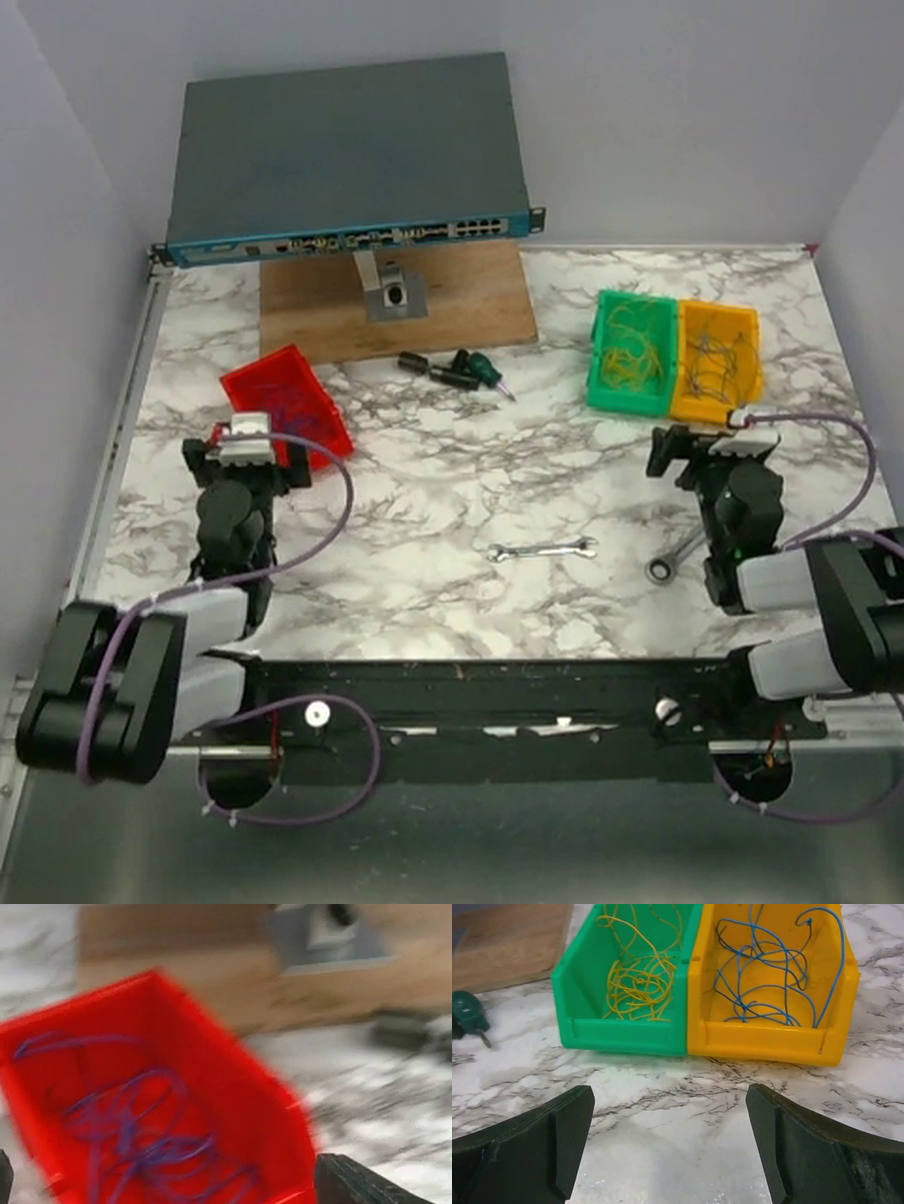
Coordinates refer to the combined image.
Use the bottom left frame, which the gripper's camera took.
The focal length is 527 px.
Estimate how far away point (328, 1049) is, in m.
0.390
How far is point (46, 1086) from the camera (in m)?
0.328
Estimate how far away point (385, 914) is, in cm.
50.4
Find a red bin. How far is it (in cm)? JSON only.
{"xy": [77, 1045], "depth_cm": 32.2}
